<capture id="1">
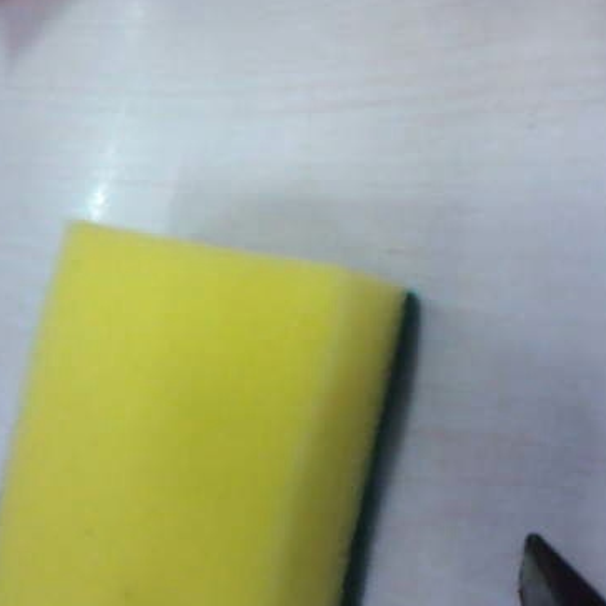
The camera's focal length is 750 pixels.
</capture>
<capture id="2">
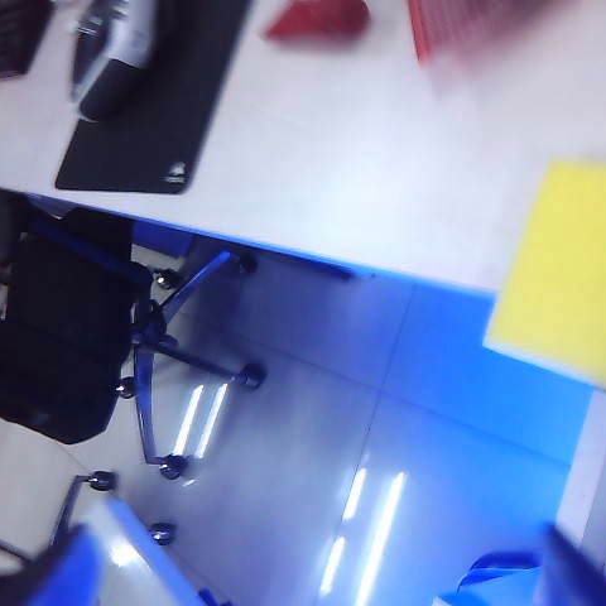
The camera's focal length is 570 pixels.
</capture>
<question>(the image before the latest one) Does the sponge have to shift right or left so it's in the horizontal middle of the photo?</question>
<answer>Right</answer>
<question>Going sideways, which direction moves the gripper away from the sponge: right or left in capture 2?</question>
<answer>Left</answer>
